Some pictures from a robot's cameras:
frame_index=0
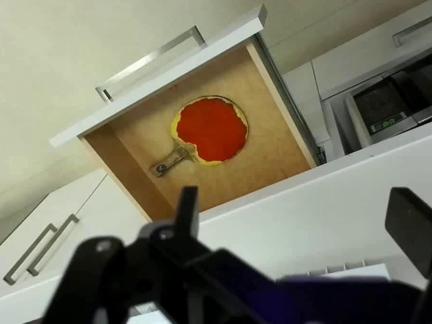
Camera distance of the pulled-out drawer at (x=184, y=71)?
Looking through the camera, the pulled-out drawer at (x=184, y=71) is about 0.557 m away.

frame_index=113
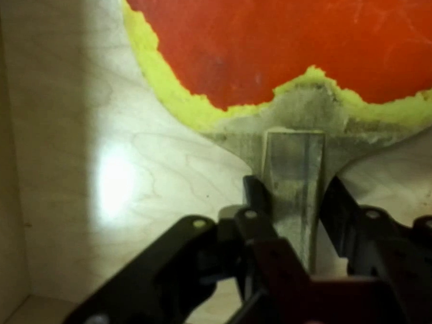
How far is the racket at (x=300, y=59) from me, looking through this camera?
Along the camera's viewing axis, the racket at (x=300, y=59) is 0.129 m out.

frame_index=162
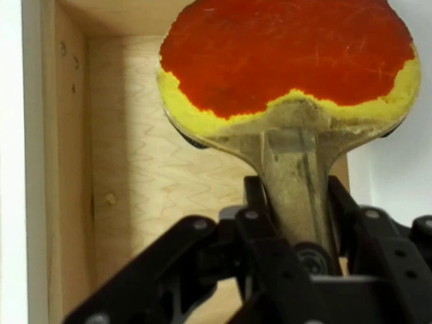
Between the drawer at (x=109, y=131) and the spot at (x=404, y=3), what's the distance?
The actual distance between the drawer at (x=109, y=131) and the spot at (x=404, y=3) is close to 0.378 m.

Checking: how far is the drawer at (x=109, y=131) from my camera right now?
The drawer at (x=109, y=131) has a depth from the camera of 0.396 m.

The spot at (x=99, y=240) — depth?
The z-distance from the camera to the spot at (x=99, y=240) is 0.389 m.

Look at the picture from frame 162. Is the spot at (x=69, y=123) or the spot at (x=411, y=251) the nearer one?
Out of the spot at (x=69, y=123) and the spot at (x=411, y=251), closest to the camera is the spot at (x=411, y=251).

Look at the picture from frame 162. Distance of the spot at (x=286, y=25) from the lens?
Seen from the camera, the spot at (x=286, y=25) lies at a depth of 0.176 m.

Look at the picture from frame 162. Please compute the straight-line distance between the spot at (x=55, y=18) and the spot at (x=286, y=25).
The spot at (x=55, y=18) and the spot at (x=286, y=25) are 0.236 m apart.

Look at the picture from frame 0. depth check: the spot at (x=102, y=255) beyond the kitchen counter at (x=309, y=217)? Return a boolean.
false

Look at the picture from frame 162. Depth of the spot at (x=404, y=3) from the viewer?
The spot at (x=404, y=3) has a depth from the camera of 0.412 m.

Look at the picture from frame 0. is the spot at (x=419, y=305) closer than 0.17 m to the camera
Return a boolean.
true

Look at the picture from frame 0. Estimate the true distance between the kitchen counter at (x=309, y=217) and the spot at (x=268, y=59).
Between the kitchen counter at (x=309, y=217) and the spot at (x=268, y=59), the distance is 0.292 m.

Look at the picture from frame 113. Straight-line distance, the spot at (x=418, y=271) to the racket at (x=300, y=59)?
The distance separating the spot at (x=418, y=271) and the racket at (x=300, y=59) is roughly 0.080 m.

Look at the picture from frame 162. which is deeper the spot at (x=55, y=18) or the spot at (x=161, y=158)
Of the spot at (x=55, y=18) and the spot at (x=161, y=158), the camera is farther from the spot at (x=161, y=158).

